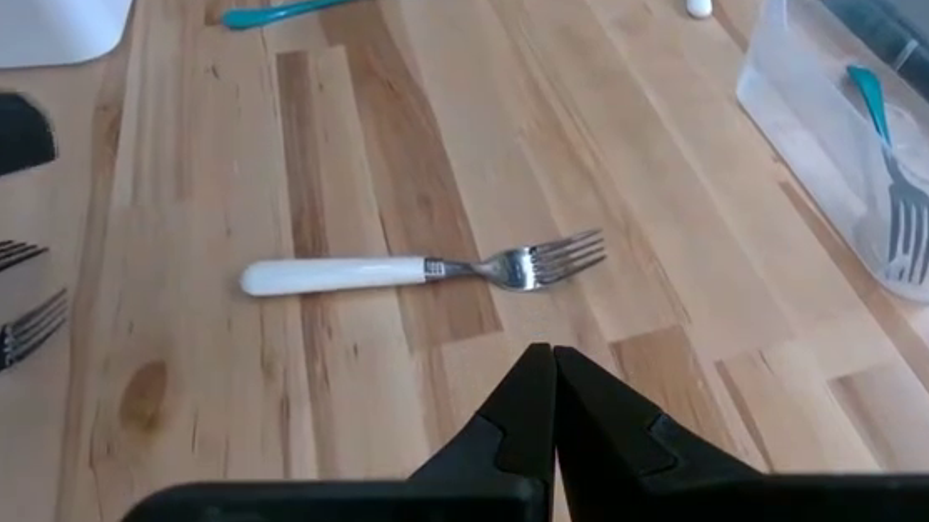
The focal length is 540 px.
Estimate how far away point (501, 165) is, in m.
0.30
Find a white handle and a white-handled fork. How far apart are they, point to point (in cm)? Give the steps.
White handle: pixel (291, 277), depth ≈ 25.0 cm
White-handled fork: pixel (524, 269), depth ≈ 26.7 cm
Offset in the image plane ≈ 10.9 cm
Depth offset = 26.7 − 25.0 = 1.7 cm
Total distance = √(offset in the image plane² + depth offset²) = √(10.9² + 1.7²) = 11.0 cm
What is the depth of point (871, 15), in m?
0.36
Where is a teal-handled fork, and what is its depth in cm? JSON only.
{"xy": [239, 19], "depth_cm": 36.2}
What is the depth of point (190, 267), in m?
0.26
